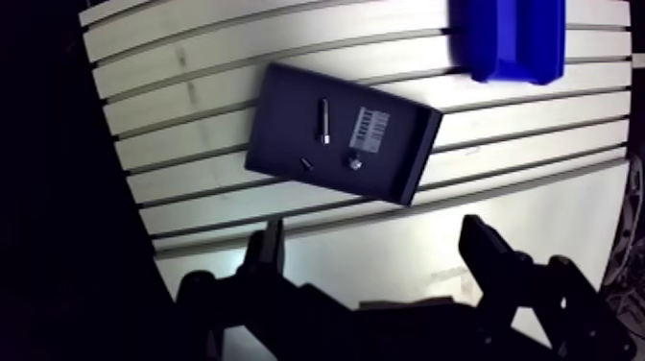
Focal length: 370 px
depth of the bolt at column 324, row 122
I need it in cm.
41.9 centimeters.
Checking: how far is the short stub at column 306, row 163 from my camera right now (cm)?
44.1 centimeters.
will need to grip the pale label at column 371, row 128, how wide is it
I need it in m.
0.035 meters.
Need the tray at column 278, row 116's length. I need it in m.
0.209 meters.
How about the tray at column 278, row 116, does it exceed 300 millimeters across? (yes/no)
No.
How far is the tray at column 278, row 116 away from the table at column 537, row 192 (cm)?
39.2 centimeters.
